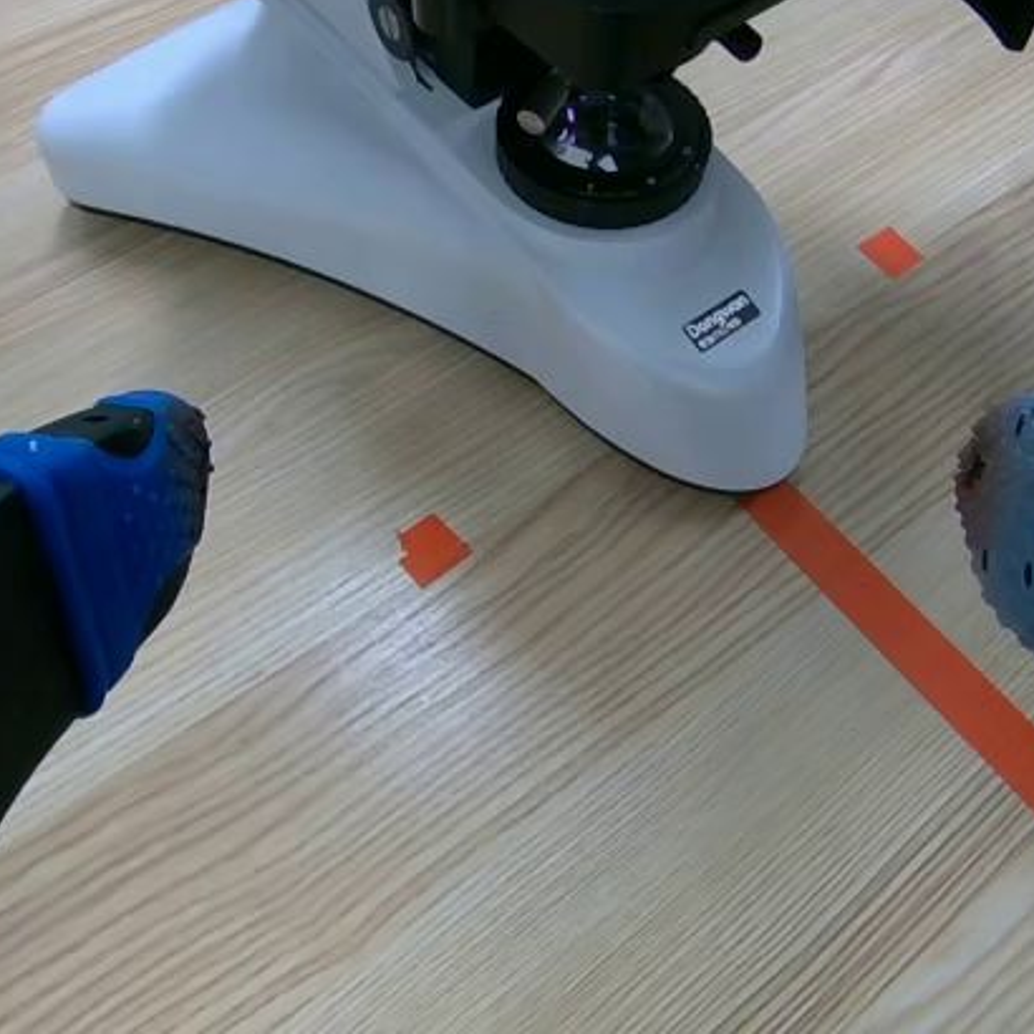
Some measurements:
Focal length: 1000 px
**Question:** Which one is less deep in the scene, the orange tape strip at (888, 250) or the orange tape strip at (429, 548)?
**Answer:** The orange tape strip at (429, 548).

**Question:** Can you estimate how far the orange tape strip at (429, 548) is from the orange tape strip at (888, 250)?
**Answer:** ~215 mm.

